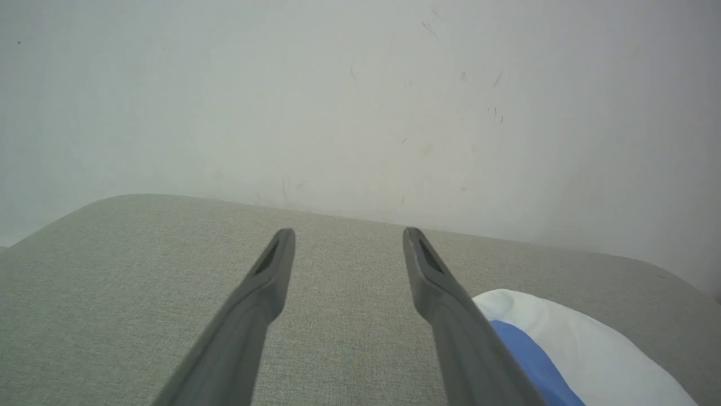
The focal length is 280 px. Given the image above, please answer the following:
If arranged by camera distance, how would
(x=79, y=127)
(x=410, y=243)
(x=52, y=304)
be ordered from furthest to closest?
(x=79, y=127) > (x=52, y=304) > (x=410, y=243)

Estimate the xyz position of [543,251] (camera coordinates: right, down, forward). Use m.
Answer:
(0.319, 0.093, 0.471)

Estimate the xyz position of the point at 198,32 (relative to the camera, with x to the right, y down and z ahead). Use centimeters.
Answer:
(-28.4, -29.3, 48.3)

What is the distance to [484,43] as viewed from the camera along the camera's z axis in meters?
0.481

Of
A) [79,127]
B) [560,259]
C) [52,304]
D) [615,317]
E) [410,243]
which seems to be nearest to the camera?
[410,243]

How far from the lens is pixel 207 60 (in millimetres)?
502

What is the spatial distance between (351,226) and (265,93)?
1.009 feet

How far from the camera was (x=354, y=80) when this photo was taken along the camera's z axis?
20.21 inches

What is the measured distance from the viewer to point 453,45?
0.484 metres

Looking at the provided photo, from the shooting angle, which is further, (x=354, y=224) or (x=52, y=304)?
(x=354, y=224)

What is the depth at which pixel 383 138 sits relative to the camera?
1.835ft

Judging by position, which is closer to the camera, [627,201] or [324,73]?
[324,73]

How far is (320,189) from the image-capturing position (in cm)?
61.2

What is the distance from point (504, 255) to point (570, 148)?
1.023 feet

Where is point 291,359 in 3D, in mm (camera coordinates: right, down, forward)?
(-53, 130, 221)

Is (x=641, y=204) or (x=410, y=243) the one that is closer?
(x=410, y=243)

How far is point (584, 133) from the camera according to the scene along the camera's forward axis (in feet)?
1.790

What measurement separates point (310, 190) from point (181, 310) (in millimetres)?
388

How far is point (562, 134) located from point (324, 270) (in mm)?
547

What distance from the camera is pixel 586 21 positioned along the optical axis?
462 mm

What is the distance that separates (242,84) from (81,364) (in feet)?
1.539

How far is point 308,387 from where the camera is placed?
0.669ft

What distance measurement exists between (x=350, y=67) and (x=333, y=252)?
1.117ft
